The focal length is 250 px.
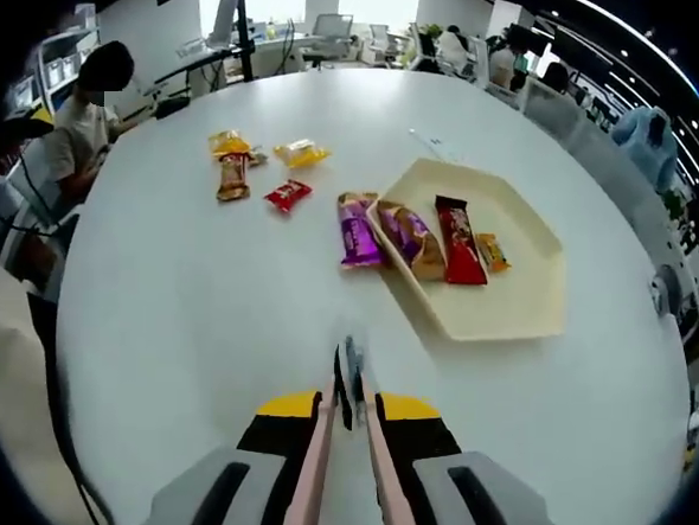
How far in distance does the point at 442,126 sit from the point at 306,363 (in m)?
0.44

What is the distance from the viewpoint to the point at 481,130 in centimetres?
40.7

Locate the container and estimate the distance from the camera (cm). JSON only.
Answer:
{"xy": [506, 311], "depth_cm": 18.1}

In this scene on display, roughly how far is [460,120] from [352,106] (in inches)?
8.76

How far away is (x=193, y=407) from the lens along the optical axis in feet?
0.43

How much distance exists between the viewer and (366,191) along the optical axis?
256mm

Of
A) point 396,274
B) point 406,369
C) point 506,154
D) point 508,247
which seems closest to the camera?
point 406,369

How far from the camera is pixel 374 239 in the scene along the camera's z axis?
198mm

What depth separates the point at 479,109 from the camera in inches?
19.66

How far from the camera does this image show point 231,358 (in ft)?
0.51

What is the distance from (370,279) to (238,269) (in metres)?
0.11

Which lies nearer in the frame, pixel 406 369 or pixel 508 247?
pixel 406 369

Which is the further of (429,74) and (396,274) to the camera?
(429,74)

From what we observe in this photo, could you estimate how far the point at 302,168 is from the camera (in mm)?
273

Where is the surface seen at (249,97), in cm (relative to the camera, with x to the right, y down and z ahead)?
(-21.5, -36.0, 42.5)

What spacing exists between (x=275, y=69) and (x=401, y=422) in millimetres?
2711

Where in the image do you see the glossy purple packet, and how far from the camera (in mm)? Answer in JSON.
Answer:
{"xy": [357, 234], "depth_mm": 201}

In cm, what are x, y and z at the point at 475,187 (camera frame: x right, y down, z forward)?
(14.7, -8.9, 25.7)

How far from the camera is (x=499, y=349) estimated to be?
0.560 feet
